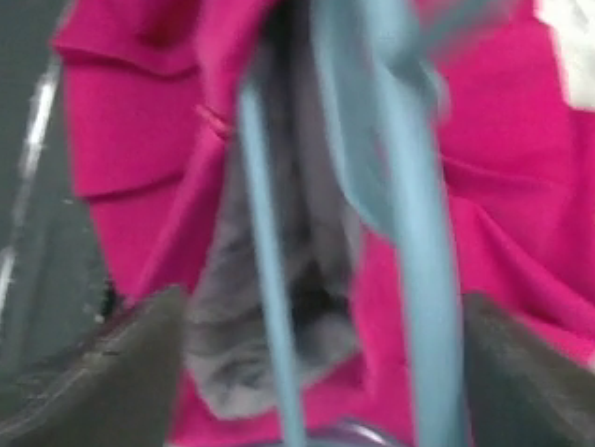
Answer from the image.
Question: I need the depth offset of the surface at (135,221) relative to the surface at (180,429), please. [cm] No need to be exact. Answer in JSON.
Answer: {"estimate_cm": 8}

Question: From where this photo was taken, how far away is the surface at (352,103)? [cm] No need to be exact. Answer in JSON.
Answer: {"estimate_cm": 15}

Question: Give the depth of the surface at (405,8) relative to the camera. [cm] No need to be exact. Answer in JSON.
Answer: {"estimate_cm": 13}

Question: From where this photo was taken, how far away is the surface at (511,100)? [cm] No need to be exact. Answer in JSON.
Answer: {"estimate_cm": 42}

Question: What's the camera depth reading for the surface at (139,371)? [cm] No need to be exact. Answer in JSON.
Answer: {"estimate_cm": 11}

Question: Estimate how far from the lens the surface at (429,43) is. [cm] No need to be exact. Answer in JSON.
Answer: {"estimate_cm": 12}

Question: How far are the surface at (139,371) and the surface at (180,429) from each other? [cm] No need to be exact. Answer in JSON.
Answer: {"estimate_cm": 27}

